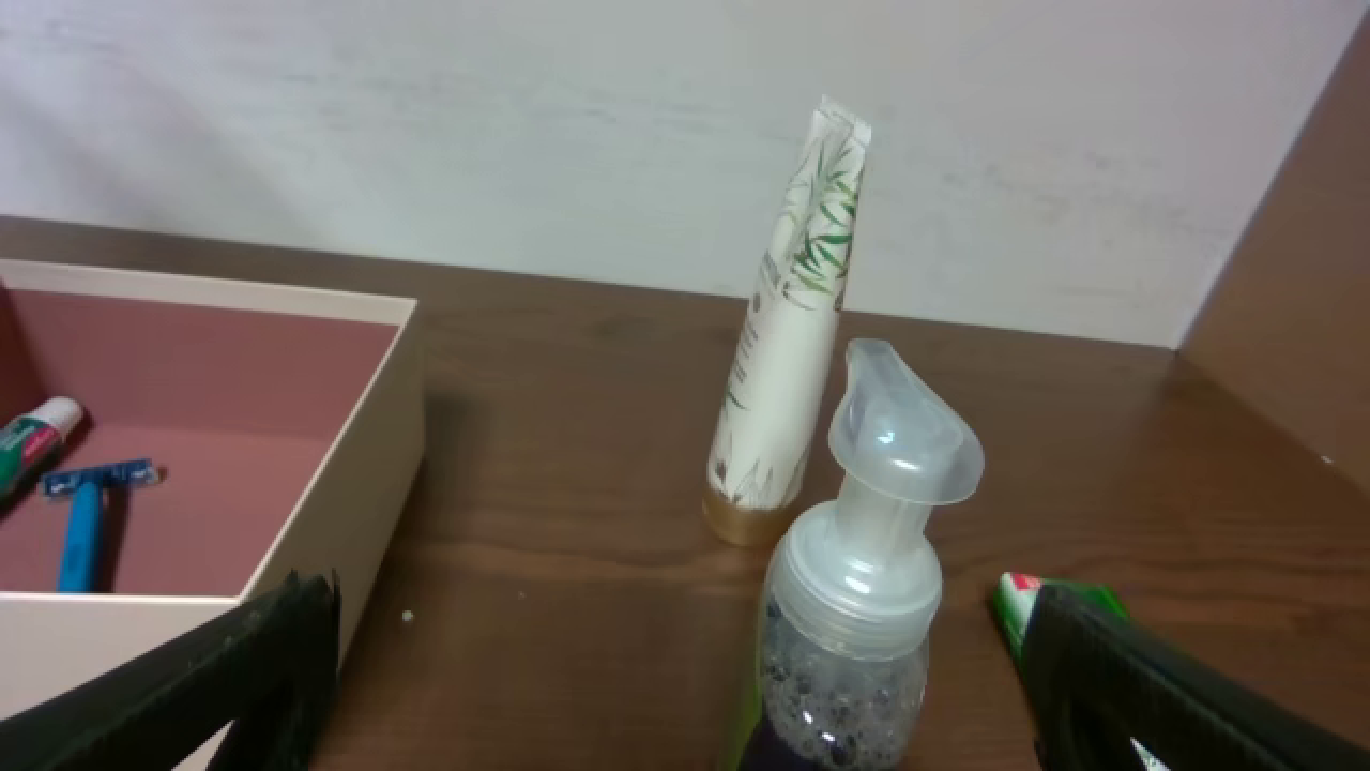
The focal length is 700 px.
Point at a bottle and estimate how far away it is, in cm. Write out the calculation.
Location: (853, 577)
Edges: (778, 548), (940, 591)
Span in the image = √((940 - 778)² + (591 - 548)²) = 168 px
True span ≈ 4.1 cm
Distance = focal length × true span / span in the image = 700 × 4.1 / 168 = 17.1 cm
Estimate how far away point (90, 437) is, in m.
0.352
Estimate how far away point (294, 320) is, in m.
0.334
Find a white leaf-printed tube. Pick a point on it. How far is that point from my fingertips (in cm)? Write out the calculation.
Where the fingertips would meet: pixel (677, 637), depth ≈ 9.5 cm
White leaf-printed tube: pixel (758, 457), depth ≈ 32.6 cm
Ahead = object depth - fingertip depth = 32.6 - 9.5 = 23.1 cm
Right of the fingertips ≈ 3.8 cm
Down from the fingertips ≈ 0.0 cm
Distance = √(ahead² + right² + down²) = √(23.1² + 3.8² + 0.0²) = 23.4 cm
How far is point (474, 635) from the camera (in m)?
0.287
